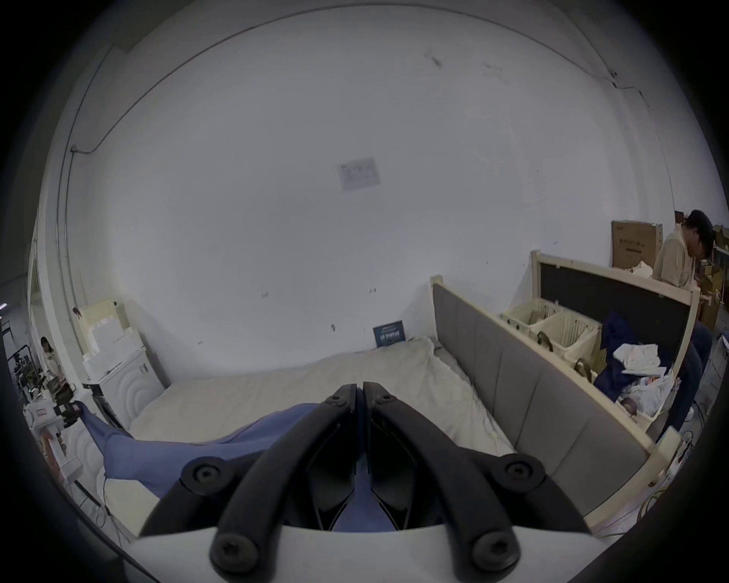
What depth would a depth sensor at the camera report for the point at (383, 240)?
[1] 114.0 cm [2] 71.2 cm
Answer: [1] 114.0 cm
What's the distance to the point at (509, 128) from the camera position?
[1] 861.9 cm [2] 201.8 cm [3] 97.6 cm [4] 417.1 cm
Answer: [3] 97.6 cm
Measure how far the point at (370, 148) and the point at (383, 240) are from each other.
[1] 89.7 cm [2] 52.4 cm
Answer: [2] 52.4 cm
